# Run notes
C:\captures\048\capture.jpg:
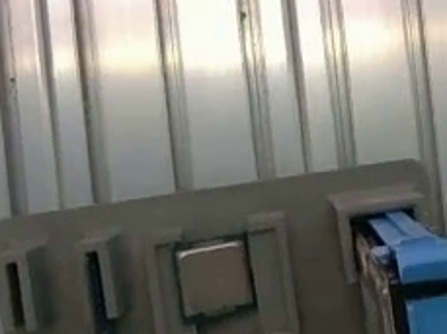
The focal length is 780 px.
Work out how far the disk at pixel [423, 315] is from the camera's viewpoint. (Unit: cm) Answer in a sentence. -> In this image, the depth of the disk at pixel [423, 315] is roughly 21.6 centimetres.
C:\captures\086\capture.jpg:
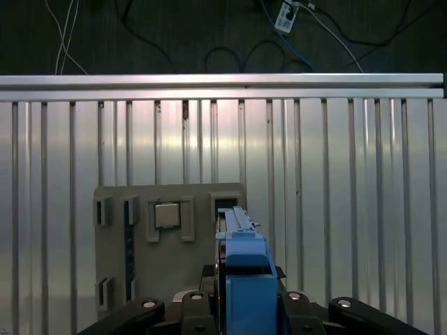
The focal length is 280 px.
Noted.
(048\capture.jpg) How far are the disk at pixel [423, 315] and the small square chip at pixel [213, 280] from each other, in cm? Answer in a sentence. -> Going straight from the disk at pixel [423, 315] to the small square chip at pixel [213, 280] covers 16.1 centimetres.
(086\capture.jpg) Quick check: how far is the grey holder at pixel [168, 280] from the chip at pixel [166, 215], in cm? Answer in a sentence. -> Between the grey holder at pixel [168, 280] and the chip at pixel [166, 215], the distance is 9.0 centimetres.
